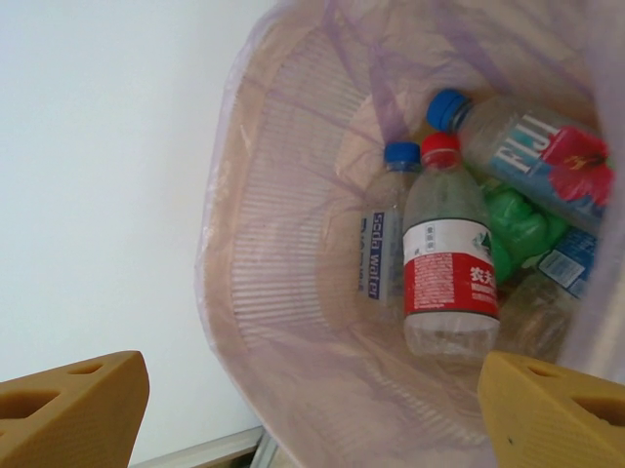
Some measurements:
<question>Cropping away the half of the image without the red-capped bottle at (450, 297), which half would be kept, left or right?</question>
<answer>right</answer>
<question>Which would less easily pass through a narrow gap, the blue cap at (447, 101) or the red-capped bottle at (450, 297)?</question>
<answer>the red-capped bottle</answer>
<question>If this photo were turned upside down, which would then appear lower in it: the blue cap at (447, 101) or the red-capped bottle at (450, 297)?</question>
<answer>the blue cap</answer>
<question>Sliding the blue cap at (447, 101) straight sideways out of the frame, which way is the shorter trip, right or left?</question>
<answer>right</answer>
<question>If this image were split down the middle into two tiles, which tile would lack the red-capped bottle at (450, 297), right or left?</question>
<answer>left</answer>
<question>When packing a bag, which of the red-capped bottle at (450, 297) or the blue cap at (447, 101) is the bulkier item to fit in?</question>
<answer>the red-capped bottle</answer>
